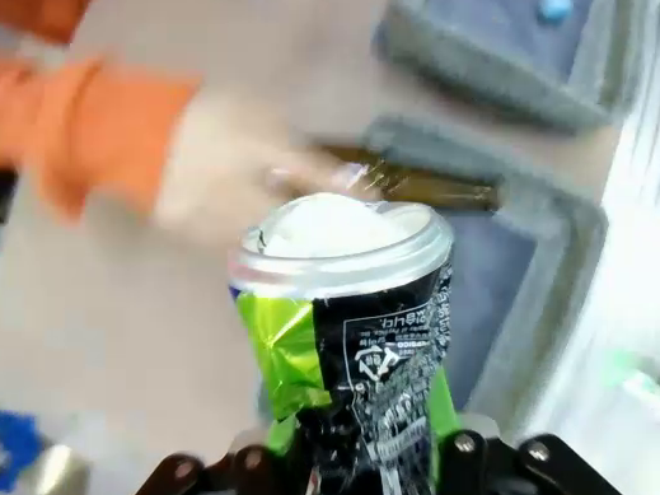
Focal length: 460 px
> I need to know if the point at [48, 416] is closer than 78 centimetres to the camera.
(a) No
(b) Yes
(b) Yes
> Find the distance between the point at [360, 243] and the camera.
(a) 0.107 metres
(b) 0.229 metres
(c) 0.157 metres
(a) 0.107 metres
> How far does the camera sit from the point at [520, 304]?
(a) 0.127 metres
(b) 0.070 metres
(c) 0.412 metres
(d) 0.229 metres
(c) 0.412 metres
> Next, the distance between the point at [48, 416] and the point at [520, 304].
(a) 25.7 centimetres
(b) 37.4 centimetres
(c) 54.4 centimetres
(c) 54.4 centimetres
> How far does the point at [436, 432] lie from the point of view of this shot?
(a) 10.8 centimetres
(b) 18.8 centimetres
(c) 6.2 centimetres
(a) 10.8 centimetres
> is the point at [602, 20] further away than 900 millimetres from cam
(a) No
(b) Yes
(a) No
